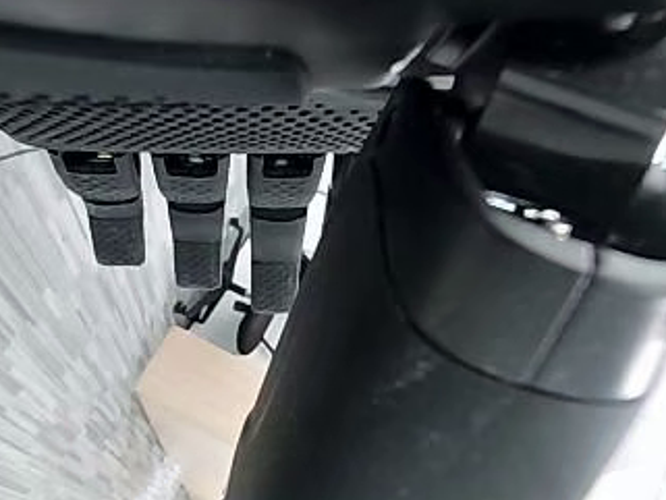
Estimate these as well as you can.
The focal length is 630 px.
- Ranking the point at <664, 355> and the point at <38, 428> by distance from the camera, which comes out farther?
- the point at <38, 428>
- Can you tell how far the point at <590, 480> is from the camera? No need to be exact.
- 64 mm
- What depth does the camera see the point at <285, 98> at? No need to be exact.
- 64 mm
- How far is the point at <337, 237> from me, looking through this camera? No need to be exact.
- 68 mm
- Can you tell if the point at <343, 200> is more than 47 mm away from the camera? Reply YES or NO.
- YES
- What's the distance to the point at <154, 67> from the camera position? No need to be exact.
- 59 mm
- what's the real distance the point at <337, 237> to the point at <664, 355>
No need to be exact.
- 32 mm
